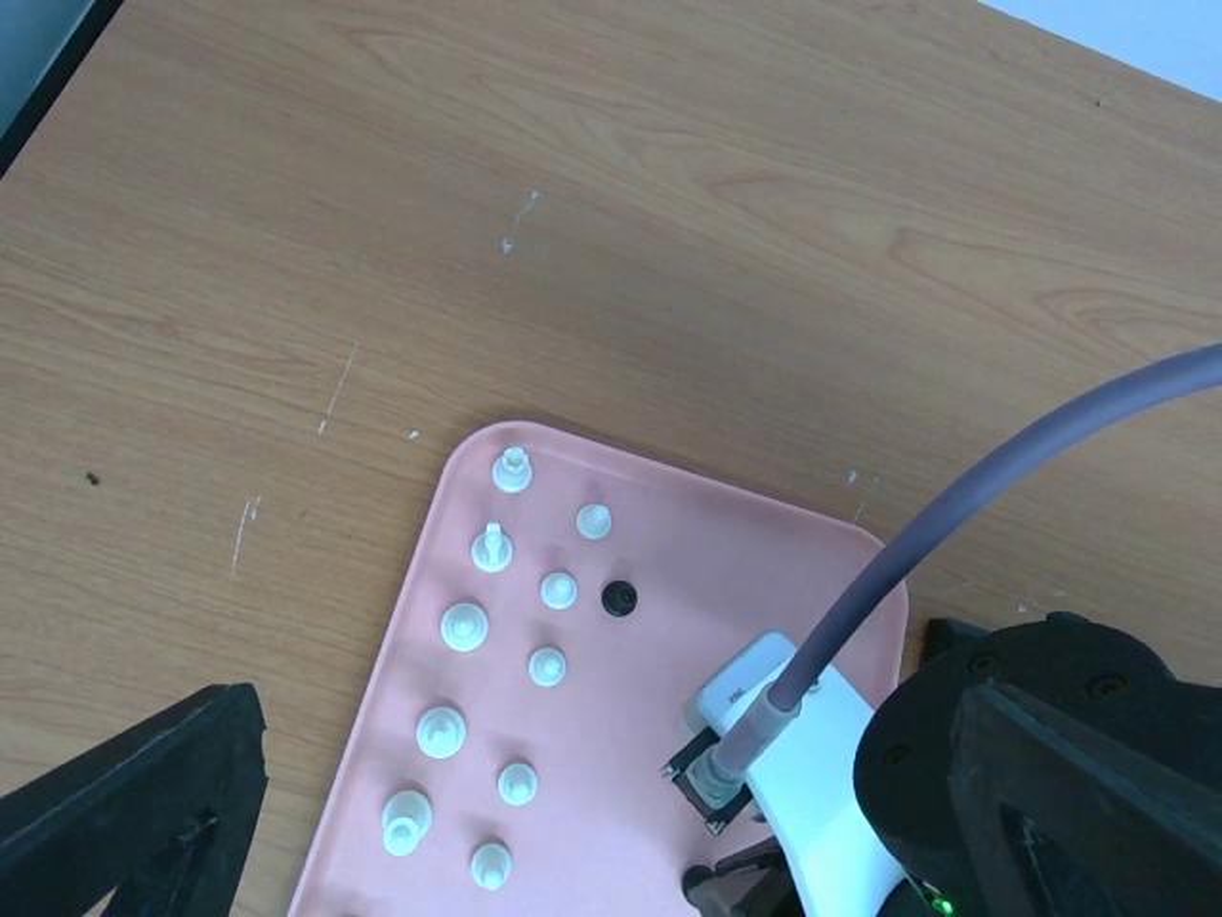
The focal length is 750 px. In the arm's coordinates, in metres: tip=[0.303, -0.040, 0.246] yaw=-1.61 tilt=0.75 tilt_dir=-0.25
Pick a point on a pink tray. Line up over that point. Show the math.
Pink tray: at (728, 564)
Where the gripper would land: (505, 701)
Error right in the picture ≈ 0.101 m
Error up in the picture ≈ 0.060 m
Picture right, in the arm's axes = (cos(yaw), sin(yaw)) = (cos(-1.61), sin(-1.61)) = (-0.039, -0.999)
Picture up, in the arm's axes = (-sin(yaw), cos(yaw)) = (0.999, -0.039)
Move = error right × picture right + error up × picture up = 0.101 × (-0.039, -0.999) + 0.060 × (0.999, -0.039) = (0.056, -0.103) m
Target = tip + move = (0.303, -0.040) + (0.056, -0.103) = (0.359, -0.143) m
Length of the move = √(0.056² + (-0.103)²) = 0.117 m
Already lined up (within 0.02 m)? 0.117 ≥ 0.02, so no
